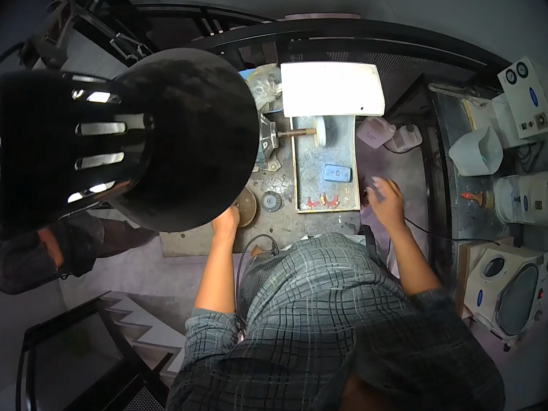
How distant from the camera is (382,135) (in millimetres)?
1150

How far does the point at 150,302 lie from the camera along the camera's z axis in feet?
4.820

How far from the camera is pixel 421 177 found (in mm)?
1238

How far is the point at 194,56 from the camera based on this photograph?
13.6 cm

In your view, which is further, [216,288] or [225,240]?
[225,240]

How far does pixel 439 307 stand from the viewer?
0.335 meters

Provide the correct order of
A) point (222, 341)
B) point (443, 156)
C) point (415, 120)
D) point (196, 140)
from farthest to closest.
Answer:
point (415, 120) > point (443, 156) > point (222, 341) > point (196, 140)

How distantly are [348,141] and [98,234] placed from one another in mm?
1144

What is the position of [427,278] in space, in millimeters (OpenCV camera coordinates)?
(335, 153, 389)

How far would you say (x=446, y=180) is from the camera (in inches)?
25.66

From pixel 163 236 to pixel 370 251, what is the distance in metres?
0.680

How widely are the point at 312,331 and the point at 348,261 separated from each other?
15.7cm

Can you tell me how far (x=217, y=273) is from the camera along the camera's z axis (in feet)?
1.531

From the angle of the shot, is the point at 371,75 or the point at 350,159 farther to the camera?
the point at 350,159

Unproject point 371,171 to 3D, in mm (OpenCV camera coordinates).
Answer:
(683, -249, 1474)

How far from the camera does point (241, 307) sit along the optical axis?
45.5 centimetres

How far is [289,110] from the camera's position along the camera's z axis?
1.247ft

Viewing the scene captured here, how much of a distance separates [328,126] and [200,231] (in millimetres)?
542

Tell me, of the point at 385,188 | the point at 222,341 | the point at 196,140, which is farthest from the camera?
the point at 385,188

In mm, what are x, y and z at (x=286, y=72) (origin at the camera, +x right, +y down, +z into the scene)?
(23, -247, 367)

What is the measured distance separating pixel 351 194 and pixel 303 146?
0.211m

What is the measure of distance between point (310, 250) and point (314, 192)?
0.288m
